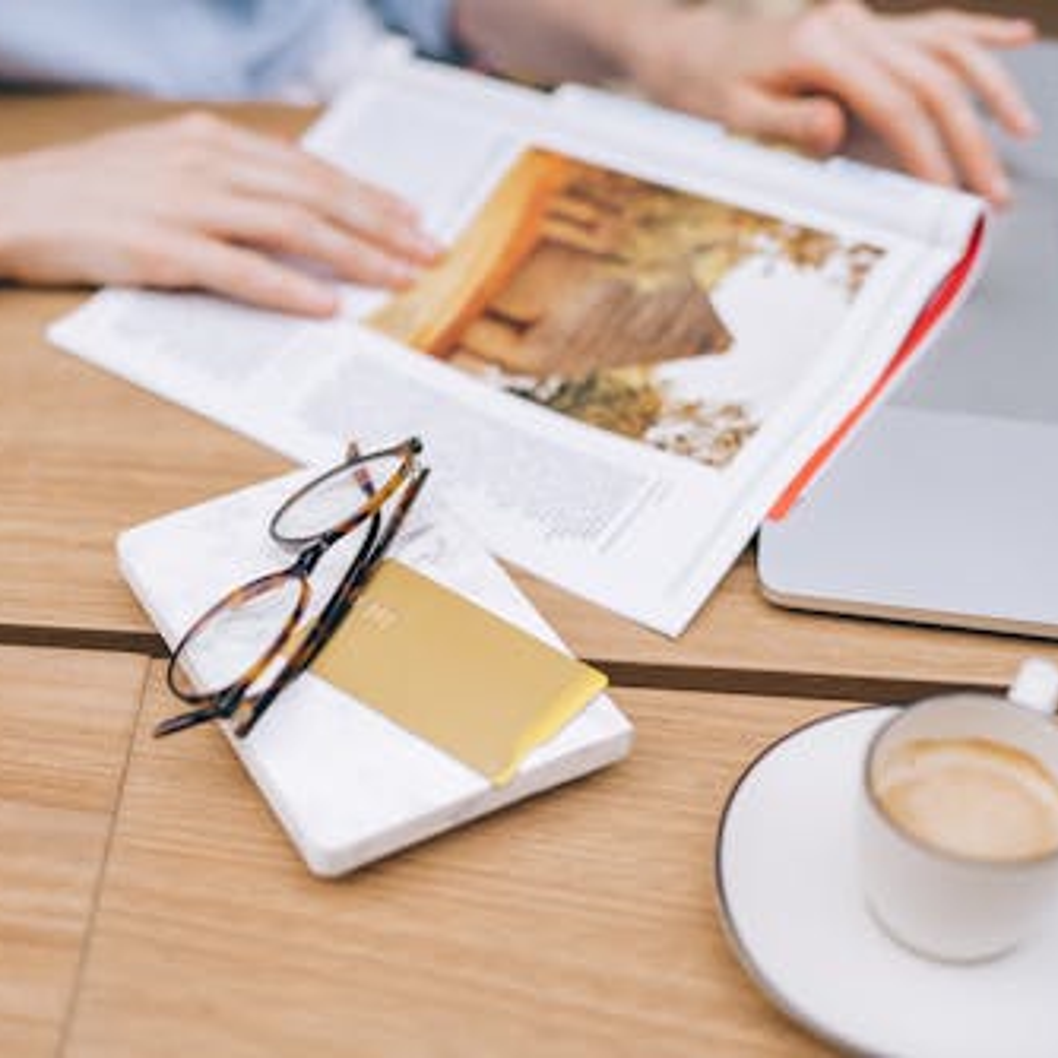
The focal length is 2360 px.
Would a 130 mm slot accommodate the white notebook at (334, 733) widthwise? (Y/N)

Y

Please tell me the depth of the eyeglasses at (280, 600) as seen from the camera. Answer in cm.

roughly 65.8 cm

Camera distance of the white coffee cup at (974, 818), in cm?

roughly 57.0 cm

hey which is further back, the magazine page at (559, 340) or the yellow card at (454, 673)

the magazine page

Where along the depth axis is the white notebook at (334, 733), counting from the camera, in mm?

roughly 624 mm

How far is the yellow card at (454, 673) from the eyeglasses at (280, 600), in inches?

roughly 2.2 in

